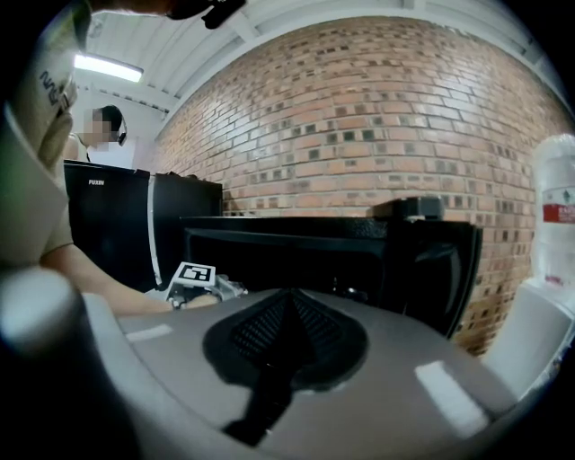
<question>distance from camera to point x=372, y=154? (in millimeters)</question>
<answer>Depth: 402 mm.</answer>
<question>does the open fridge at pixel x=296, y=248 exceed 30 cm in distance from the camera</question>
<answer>no</answer>
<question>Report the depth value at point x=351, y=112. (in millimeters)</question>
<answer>Its depth is about 409 mm.</answer>
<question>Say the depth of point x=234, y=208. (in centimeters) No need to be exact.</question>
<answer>About 68 cm from the camera.</answer>
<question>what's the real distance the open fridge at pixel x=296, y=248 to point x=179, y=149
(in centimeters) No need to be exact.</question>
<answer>Approximately 155 cm.</answer>
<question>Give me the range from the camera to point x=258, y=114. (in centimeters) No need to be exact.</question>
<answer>58 cm, roughly.</answer>
